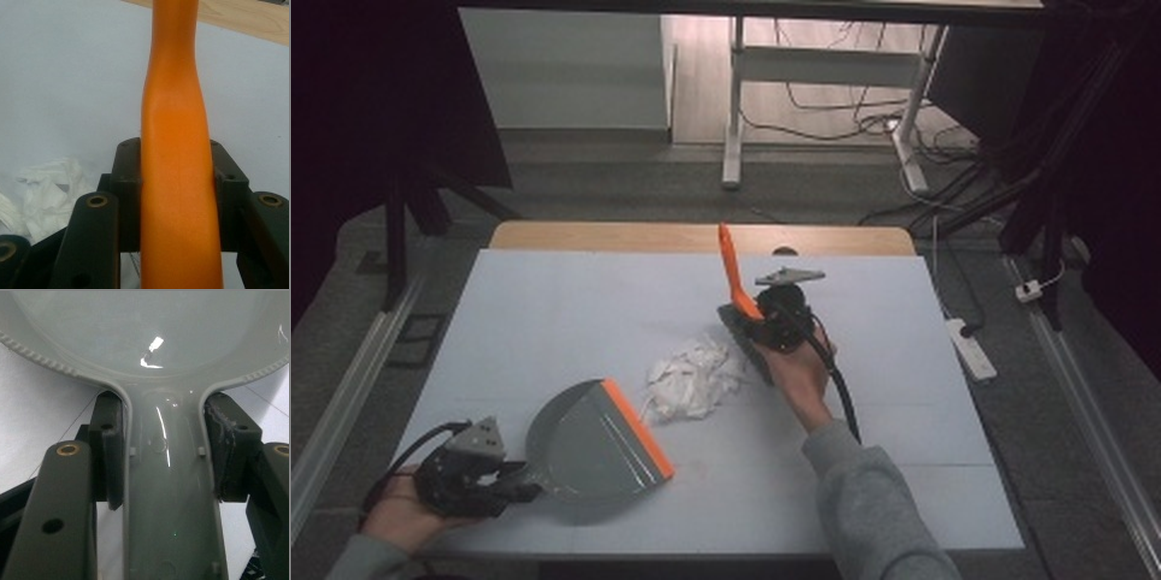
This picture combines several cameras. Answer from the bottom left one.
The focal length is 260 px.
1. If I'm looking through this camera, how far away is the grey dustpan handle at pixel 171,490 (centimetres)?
8.6 centimetres
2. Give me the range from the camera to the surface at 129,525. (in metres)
0.082 metres
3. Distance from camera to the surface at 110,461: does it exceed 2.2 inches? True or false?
True
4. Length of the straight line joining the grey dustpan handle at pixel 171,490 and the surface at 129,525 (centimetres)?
1.7 centimetres
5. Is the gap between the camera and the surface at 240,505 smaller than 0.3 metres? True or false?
True
